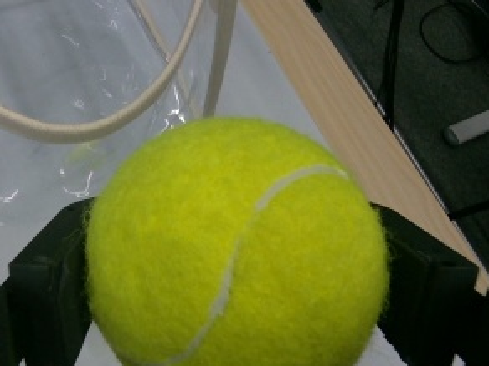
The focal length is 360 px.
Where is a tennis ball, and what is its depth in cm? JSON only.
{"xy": [236, 248], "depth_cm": 6.0}
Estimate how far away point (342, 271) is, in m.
0.063
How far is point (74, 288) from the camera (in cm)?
7.5
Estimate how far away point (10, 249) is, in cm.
29.2
